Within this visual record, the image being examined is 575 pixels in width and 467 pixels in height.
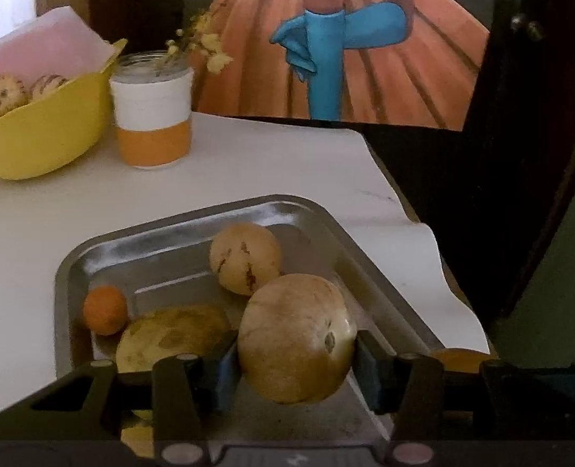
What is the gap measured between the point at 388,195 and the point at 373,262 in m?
0.137

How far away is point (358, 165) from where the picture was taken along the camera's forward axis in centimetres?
41.7

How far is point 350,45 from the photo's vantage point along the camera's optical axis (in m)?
0.662

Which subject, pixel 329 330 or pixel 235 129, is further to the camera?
pixel 235 129

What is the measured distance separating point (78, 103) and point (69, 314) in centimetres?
20.7

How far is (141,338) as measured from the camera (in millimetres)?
160

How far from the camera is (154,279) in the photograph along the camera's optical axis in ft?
0.843

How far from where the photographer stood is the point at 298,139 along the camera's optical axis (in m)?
0.460

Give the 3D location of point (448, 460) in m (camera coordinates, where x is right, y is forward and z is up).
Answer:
(0.026, 0.052, -0.037)

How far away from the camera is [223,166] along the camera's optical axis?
391 mm

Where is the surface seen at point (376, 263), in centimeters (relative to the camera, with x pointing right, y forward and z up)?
(6.6, 28.5, -2.2)

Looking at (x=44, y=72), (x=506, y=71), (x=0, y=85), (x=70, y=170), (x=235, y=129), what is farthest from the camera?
(x=506, y=71)

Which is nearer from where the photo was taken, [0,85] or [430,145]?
[0,85]

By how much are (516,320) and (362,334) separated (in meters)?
0.855

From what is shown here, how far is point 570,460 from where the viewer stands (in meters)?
0.043

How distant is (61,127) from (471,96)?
77.3cm

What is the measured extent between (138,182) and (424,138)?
2.118ft

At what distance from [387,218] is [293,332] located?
232 mm

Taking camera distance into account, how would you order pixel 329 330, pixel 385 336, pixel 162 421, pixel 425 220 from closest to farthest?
1. pixel 162 421
2. pixel 329 330
3. pixel 385 336
4. pixel 425 220

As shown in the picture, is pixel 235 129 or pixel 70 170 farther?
pixel 235 129

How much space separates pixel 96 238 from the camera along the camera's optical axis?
266 mm

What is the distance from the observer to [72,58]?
329mm

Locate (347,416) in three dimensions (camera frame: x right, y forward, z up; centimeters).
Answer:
(3.0, 18.6, -9.4)
